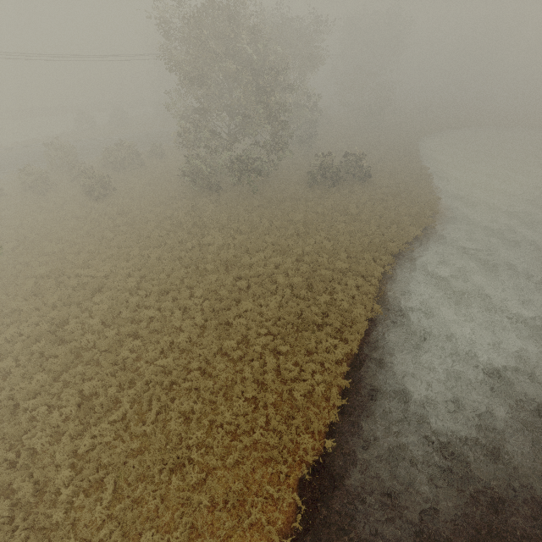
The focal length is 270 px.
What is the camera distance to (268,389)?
476 inches

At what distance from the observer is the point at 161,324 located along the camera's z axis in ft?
48.3

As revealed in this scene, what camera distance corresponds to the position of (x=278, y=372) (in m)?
12.9

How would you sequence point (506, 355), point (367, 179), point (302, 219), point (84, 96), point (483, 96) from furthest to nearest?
point (84, 96)
point (483, 96)
point (367, 179)
point (302, 219)
point (506, 355)

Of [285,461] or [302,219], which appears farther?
[302,219]

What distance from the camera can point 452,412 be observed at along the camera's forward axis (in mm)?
11773

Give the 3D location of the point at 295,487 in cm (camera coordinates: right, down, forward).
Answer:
(88, 764, 957)

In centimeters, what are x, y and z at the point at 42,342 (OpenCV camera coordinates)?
(-1128, 354, 1340)

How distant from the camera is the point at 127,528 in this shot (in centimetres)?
849

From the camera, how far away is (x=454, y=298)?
680 inches

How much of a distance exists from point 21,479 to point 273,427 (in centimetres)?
892

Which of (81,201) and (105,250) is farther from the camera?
(81,201)

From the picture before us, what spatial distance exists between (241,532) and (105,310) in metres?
12.3

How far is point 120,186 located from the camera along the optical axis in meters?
28.6

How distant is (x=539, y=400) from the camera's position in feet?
40.0

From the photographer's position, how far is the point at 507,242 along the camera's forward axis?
22.3 metres

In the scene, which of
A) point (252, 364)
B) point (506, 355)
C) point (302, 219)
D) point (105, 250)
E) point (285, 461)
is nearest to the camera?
point (285, 461)

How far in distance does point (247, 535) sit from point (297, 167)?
107ft

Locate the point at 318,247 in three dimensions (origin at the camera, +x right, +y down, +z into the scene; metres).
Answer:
(3.60, -1.75, 20.39)

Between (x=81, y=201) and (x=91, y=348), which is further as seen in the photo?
(x=81, y=201)
